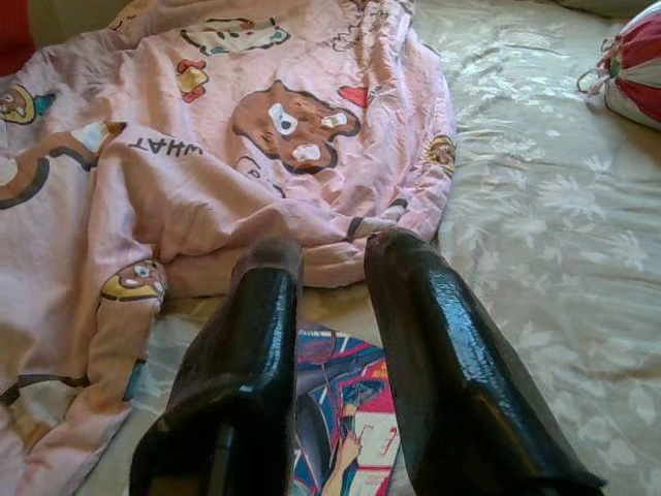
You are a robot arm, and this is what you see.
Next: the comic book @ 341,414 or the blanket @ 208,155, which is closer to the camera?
The comic book.
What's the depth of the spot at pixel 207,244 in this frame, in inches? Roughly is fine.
16in.
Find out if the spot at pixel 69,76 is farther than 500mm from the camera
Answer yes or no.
Yes.
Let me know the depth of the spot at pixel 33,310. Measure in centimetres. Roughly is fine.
34cm.
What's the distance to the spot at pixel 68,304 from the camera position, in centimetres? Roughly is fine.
35cm.
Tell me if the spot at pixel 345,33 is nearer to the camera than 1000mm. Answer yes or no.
Yes.
